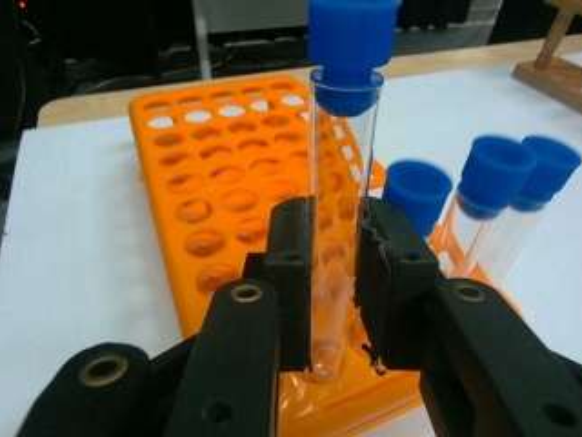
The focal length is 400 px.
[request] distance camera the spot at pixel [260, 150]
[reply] 235mm
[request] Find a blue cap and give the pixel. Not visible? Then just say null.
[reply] [346, 101]
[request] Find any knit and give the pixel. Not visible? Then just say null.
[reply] null
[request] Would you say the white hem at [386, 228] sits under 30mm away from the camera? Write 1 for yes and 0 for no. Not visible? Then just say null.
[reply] null
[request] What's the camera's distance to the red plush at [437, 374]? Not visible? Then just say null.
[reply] null
